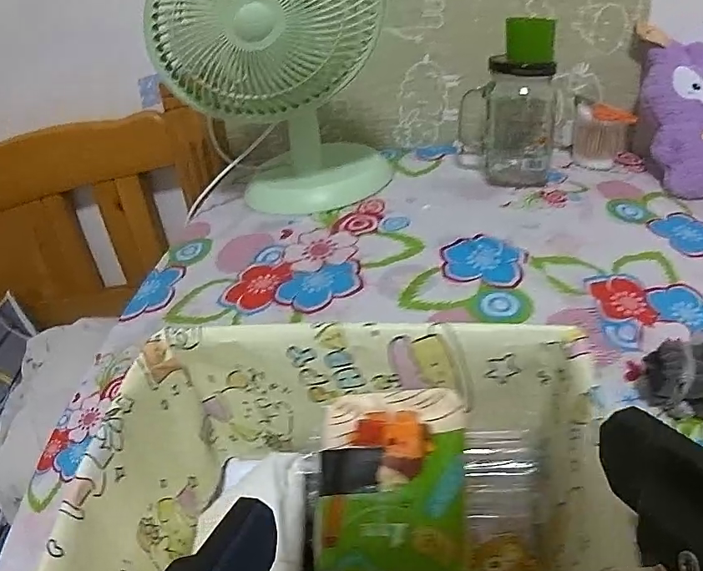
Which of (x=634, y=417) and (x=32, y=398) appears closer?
(x=634, y=417)

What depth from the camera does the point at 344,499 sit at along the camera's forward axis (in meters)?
0.176

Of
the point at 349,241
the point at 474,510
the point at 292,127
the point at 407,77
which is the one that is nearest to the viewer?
the point at 474,510

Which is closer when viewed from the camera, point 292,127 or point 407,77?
point 292,127

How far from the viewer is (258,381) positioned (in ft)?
0.773

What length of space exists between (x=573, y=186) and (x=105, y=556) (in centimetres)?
55.2

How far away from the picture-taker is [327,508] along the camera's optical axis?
17.6 cm

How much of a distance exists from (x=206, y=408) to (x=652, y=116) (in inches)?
23.03

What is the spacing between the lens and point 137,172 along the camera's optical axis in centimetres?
71.1

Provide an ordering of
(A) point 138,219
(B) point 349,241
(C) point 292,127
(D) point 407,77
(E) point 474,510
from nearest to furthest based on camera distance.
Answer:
(E) point 474,510
(B) point 349,241
(C) point 292,127
(D) point 407,77
(A) point 138,219

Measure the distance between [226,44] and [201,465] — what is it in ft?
1.116

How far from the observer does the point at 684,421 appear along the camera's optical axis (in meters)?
0.257

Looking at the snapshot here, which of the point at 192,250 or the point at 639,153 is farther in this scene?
the point at 639,153

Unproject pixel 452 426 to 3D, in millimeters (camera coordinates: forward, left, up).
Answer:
(185, -37, -53)

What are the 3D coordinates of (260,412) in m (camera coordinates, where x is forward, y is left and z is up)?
(0.246, 0.046, -0.061)

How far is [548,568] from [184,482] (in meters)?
0.174

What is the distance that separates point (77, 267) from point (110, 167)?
217 mm

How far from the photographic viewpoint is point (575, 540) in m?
0.150

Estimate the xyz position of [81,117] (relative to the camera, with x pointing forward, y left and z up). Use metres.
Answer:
(0.692, 0.431, 0.268)

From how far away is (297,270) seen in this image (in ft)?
1.495

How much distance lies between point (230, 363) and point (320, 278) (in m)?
0.211

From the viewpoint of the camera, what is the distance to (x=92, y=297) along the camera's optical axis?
0.855 meters

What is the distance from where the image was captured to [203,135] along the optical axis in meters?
0.664
